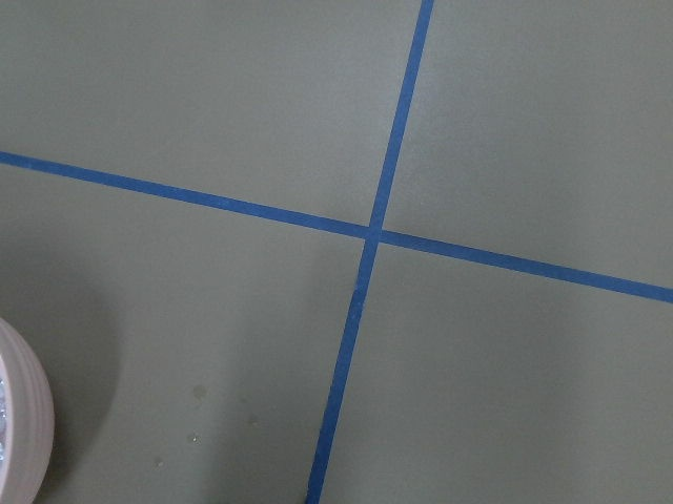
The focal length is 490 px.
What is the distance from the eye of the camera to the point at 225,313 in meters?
0.36

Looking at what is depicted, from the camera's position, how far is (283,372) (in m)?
0.35

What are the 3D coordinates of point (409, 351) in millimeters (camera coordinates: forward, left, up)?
(344, -51, -71)

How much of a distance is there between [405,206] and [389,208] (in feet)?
0.04

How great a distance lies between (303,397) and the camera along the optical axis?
1.118ft

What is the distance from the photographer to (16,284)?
375 mm

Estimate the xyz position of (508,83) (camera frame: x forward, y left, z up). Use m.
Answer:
(0.392, -0.137, 0.135)

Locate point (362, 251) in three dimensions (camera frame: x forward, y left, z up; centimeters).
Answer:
(36.5, -1.8, -0.1)

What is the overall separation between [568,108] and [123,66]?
372 mm

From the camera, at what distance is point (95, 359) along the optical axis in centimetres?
35.6

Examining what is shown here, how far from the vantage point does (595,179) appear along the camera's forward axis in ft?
1.21

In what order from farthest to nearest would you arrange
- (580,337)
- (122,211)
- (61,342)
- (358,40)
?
1. (358,40)
2. (122,211)
3. (61,342)
4. (580,337)

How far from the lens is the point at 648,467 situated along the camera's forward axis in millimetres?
316

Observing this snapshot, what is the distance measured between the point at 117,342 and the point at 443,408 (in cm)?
24.0

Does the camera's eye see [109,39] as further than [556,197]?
Yes

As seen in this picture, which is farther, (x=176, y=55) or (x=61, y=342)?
(x=176, y=55)

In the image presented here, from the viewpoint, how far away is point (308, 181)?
38.1 centimetres

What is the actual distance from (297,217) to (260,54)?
15.2 centimetres

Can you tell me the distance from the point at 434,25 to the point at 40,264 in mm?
373

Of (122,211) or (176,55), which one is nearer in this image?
(122,211)

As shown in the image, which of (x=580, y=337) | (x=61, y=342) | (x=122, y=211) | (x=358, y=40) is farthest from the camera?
(x=358, y=40)

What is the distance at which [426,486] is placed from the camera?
12.65 inches

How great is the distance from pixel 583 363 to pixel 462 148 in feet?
0.59
